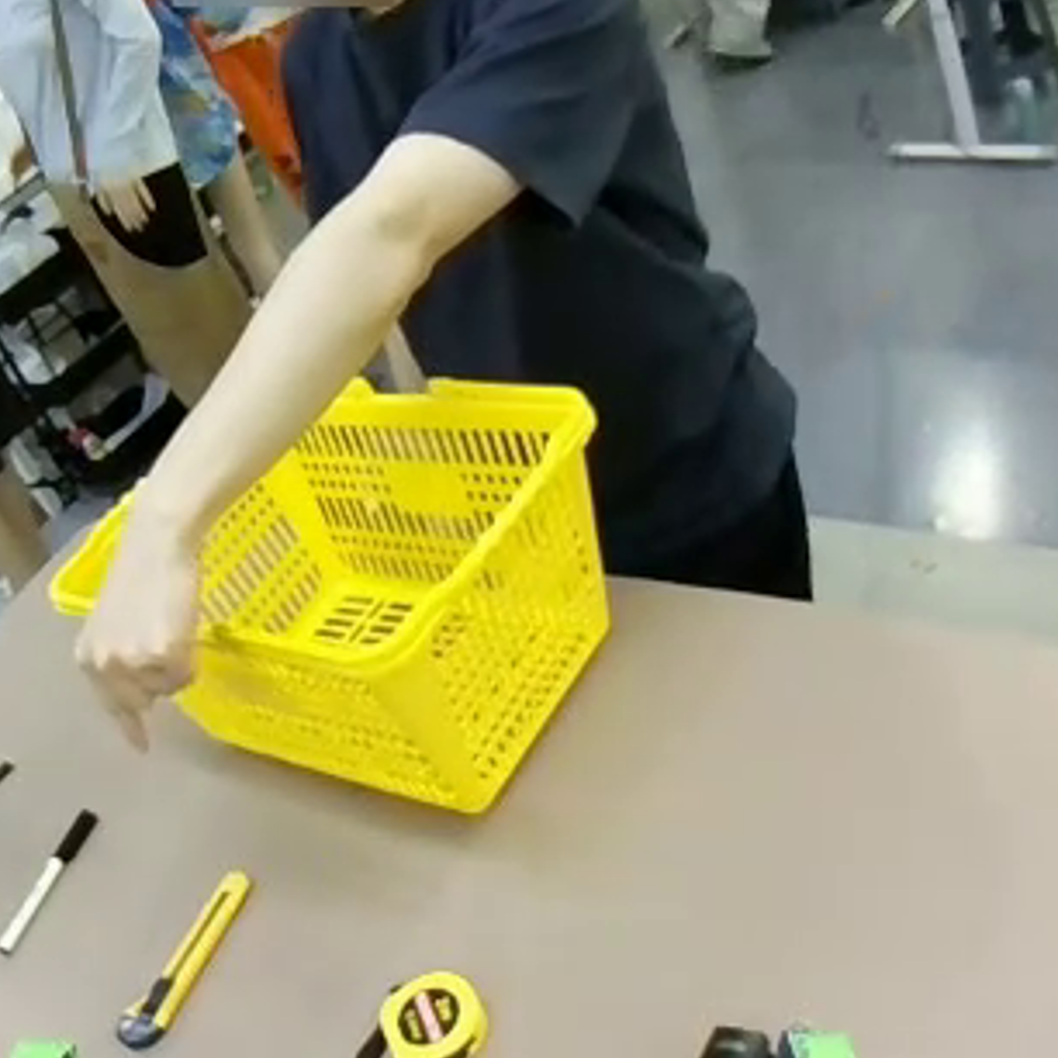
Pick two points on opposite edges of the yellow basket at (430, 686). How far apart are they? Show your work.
Actual span ~ 28.6 cm
Edge pixels: (373, 786), (439, 383)
Apparent span = sqrt((439 - 373)**2 + (786 - 383)**2) = 408 px
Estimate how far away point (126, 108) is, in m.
2.029
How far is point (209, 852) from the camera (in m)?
0.908
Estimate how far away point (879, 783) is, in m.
0.718
